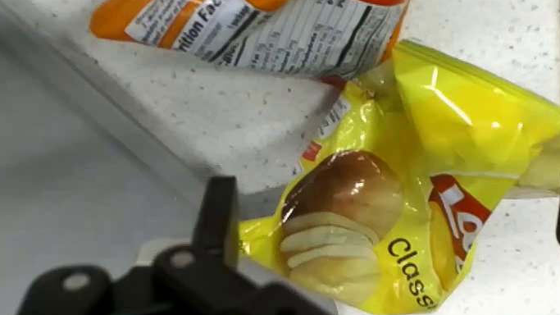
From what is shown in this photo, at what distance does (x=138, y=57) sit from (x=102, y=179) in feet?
0.214

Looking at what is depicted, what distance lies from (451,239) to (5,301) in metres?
0.236

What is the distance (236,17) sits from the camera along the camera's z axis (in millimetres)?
192

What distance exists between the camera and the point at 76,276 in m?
0.110

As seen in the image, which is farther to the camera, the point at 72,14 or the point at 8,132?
the point at 8,132

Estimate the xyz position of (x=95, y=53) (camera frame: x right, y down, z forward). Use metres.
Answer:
(-0.079, -0.045, 0.256)

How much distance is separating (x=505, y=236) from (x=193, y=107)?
17.4 centimetres

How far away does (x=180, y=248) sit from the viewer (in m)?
0.116

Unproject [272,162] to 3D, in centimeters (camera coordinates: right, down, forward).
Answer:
(-0.3, 0.2, 28.6)

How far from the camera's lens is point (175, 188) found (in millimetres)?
279

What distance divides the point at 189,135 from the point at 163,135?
0.040ft

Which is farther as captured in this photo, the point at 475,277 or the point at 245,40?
the point at 475,277

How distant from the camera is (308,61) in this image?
22.8 centimetres

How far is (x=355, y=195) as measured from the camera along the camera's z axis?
9.33 inches

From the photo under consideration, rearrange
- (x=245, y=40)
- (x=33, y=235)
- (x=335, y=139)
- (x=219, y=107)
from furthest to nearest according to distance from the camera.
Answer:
(x=33, y=235) → (x=219, y=107) → (x=335, y=139) → (x=245, y=40)

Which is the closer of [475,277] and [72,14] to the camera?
[72,14]

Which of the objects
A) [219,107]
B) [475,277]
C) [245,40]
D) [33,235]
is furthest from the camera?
[475,277]

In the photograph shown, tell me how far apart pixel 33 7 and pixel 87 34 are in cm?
2.3

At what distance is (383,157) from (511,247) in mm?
123

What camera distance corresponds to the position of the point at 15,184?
0.940 ft

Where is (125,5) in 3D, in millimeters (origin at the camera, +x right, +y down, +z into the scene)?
(-56, -55, 213)

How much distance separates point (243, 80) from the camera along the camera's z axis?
0.866 ft

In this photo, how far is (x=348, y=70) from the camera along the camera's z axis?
241mm
